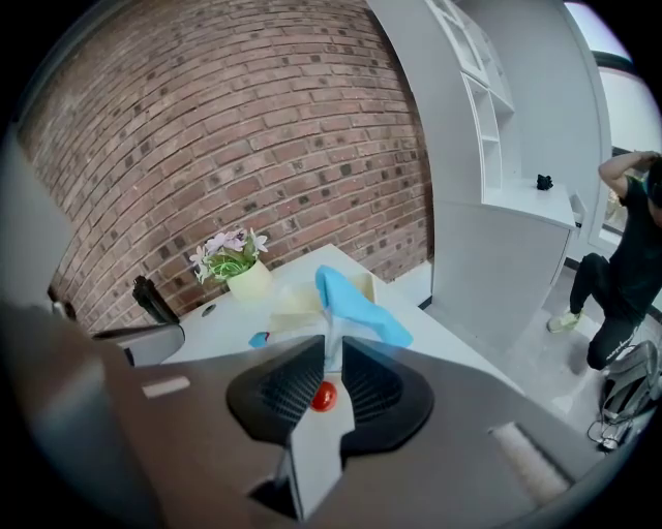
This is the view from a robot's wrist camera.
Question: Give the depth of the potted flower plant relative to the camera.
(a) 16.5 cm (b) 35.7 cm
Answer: b

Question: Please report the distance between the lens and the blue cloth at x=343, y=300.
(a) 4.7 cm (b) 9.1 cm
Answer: b

